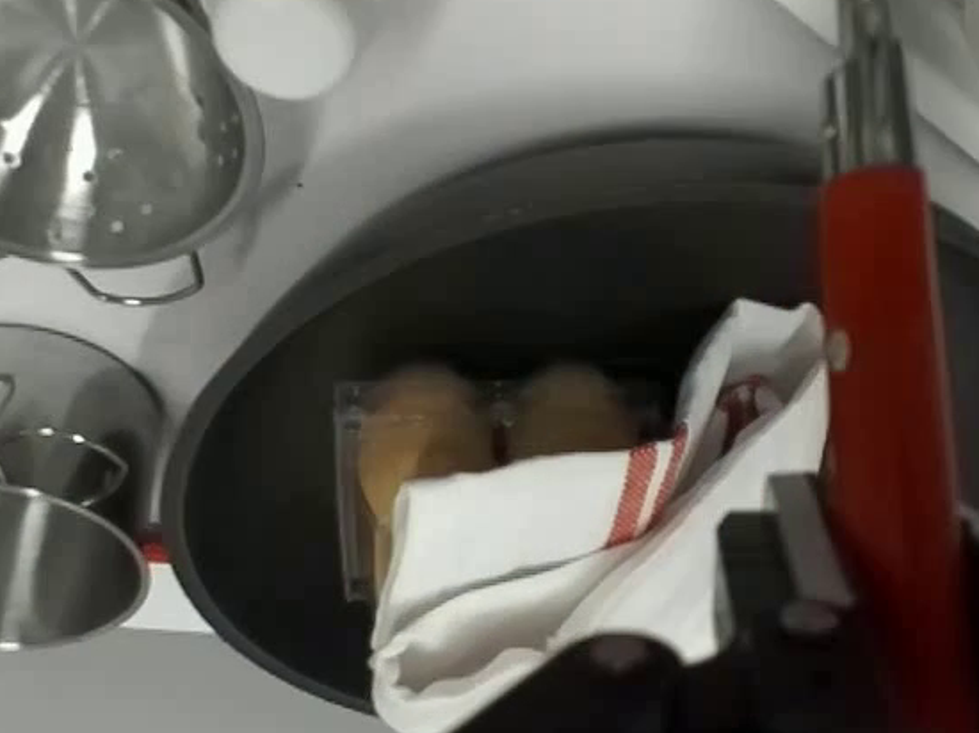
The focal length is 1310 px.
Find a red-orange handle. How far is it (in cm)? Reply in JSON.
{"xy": [890, 461], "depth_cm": 14.9}
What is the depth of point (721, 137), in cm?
38.4
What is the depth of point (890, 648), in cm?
14.6
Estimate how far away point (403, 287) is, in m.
0.402
